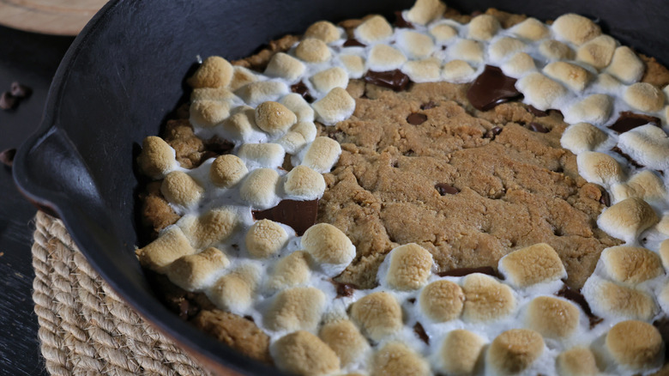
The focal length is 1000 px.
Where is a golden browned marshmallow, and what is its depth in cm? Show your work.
Pixel: (532, 265)
Endpoints: (499, 269), (563, 265)
Apparent span = √((563 - 499)² + (269 - 265)²) = 64 px
Real span ≈ 1.8 cm
Distance = focal length × real span / apparent span = 1000 × 1.8 / 64 = 28.1 cm
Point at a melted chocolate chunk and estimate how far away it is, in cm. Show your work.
Pixel: (291, 214)
Endpoints: (251, 213), (316, 214)
Apparent span = √((316 - 251)² + (214 - 213)²) = 65 px
Real span ≈ 1.9 cm
Distance = focal length × real span / apparent span = 1000 × 1.9 / 65 = 29.2 cm
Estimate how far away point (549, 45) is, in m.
0.352
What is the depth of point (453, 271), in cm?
28.0
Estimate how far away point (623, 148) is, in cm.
31.7
